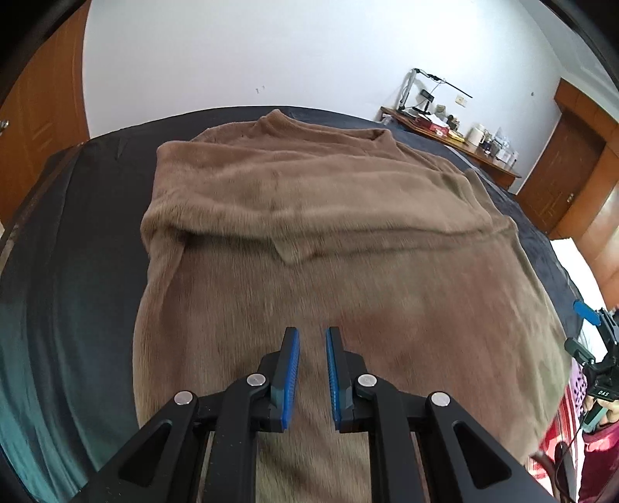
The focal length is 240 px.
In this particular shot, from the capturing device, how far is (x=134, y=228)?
0.189 meters

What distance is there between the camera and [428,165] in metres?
0.374

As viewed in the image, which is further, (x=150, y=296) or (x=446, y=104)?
(x=446, y=104)

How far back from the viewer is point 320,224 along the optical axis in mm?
180

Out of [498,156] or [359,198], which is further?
[498,156]

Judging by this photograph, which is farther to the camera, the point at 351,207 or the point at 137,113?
the point at 137,113

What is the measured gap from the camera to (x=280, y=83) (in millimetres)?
1243

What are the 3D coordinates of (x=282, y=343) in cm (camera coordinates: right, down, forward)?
(-1.3, 3.2, 10.3)

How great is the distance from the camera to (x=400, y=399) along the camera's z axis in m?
0.066

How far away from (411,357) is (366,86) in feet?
6.314

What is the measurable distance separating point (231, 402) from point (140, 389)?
0.269 feet

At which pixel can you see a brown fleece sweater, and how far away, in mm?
(348, 271), 183 mm

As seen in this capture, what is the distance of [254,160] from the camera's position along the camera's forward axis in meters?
0.229

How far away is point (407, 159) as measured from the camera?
36.6 centimetres

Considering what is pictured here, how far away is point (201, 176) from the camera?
0.637 feet

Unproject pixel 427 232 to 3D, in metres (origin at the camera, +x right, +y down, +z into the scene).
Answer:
(0.116, -0.038, 0.218)

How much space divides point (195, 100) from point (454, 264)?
175.2 cm
